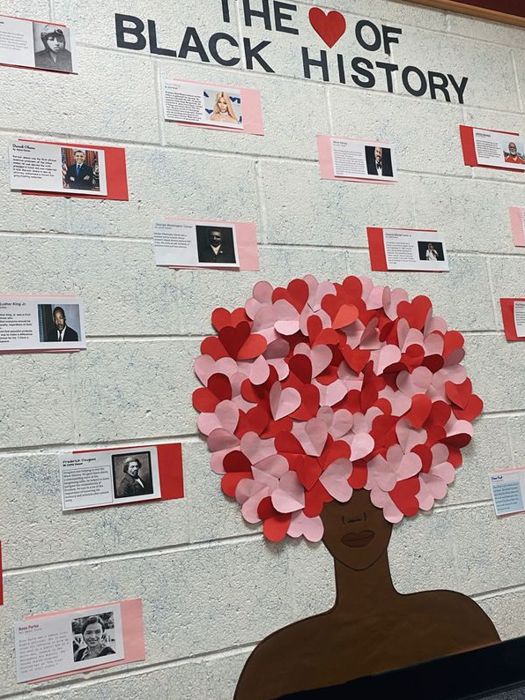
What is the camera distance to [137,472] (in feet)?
4.64

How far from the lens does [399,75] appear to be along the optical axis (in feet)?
6.12

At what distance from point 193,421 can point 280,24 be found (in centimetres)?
108

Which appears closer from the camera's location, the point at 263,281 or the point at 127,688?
the point at 127,688

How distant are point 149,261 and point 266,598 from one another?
0.82 m

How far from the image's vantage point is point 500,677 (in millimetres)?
1677

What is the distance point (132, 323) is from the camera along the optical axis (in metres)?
1.47

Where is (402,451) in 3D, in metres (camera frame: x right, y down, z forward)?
(0.36, 0.26, 1.64)

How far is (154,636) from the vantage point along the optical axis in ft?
4.49

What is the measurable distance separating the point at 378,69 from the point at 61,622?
1.61m

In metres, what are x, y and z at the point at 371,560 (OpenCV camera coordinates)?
(0.27, 0.51, 1.57)

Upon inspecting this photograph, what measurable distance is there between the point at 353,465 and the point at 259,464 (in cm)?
25

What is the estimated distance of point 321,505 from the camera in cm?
153

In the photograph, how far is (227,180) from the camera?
162cm

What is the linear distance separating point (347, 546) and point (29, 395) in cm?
81

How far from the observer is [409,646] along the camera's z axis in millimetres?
1591

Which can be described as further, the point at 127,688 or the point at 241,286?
the point at 241,286

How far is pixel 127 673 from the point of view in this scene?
4.39 ft

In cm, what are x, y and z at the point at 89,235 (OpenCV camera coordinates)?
(-38, -25, 147)

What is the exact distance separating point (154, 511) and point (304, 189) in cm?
88
